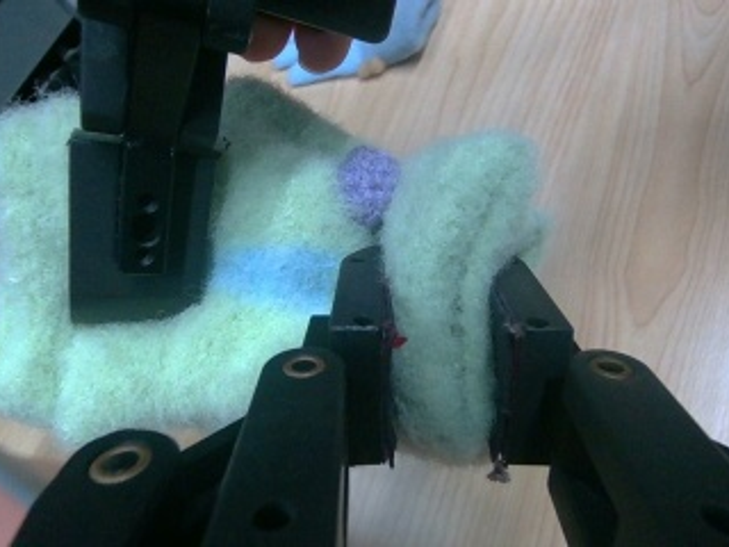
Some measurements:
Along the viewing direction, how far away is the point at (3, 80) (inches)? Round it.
54 in
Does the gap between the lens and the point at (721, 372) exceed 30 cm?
no
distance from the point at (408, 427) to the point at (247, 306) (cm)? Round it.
4 cm
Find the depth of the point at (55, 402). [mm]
100 mm
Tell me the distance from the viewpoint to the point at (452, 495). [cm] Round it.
20 cm
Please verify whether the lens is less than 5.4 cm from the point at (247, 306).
no
